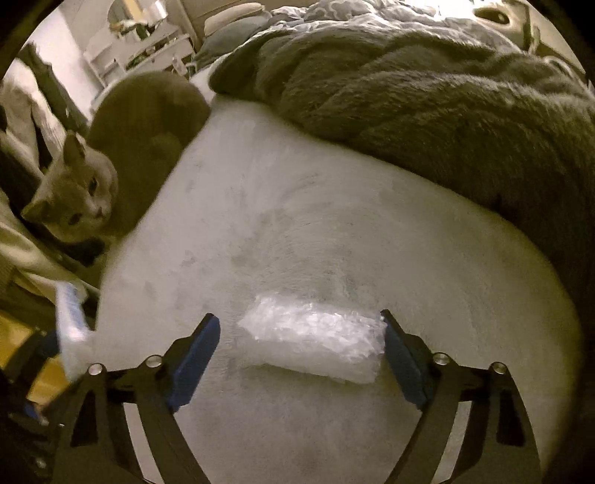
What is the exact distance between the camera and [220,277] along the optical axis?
0.152m

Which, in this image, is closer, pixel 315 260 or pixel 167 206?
pixel 315 260

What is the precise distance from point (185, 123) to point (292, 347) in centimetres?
32.6

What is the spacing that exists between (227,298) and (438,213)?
149mm

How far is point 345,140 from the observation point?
17.0 centimetres

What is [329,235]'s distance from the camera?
0.145 m

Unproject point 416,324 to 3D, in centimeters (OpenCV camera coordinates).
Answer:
(6.3, 3.9, 10.5)

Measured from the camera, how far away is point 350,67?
15.8 cm

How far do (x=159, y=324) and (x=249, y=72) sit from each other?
334mm

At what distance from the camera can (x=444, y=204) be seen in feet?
0.419

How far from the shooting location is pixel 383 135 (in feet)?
0.463

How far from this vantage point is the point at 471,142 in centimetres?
9.4

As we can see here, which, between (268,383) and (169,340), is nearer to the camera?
(268,383)

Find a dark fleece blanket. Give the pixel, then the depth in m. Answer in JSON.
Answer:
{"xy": [428, 97], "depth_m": 0.106}

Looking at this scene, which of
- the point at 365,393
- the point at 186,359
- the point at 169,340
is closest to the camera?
the point at 186,359

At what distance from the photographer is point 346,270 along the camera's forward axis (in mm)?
131

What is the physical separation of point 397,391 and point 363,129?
6.83 inches

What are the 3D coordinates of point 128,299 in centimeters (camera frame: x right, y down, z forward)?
(-16.0, 4.6, 17.1)
